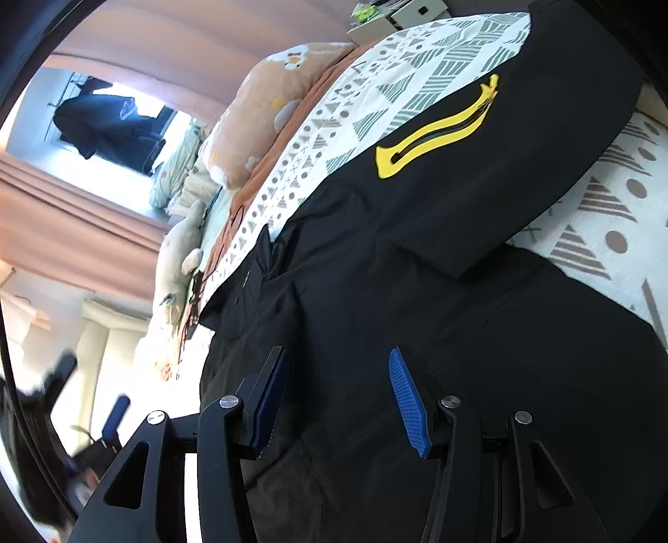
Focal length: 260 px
Query: I'd like the distance from the camera to the pillow at (267, 109). [meters] Round it.
Result: 0.65 m.
Query: I'd like the distance from the camera to the jacket at (417, 334). [meters] Round it.
Result: 0.18 m.
Query: I'd like the distance from the camera to point (428, 146). [meters] Round it.
Result: 0.23 m.
